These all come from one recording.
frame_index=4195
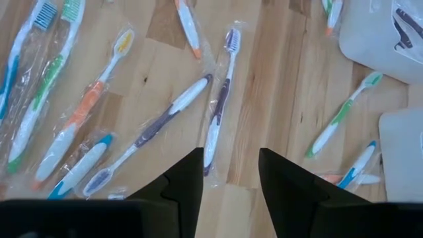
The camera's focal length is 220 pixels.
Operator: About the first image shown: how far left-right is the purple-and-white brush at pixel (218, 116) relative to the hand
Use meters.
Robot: left 0.002
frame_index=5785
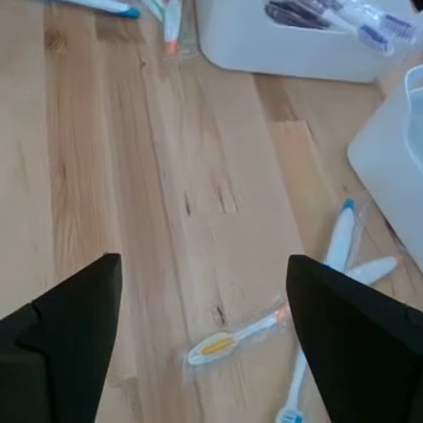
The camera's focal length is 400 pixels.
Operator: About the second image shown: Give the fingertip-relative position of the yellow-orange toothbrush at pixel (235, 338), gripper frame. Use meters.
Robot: right 0.033; down 0.114; forward 0.112
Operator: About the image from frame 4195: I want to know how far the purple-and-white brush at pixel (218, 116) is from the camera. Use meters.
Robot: 0.260
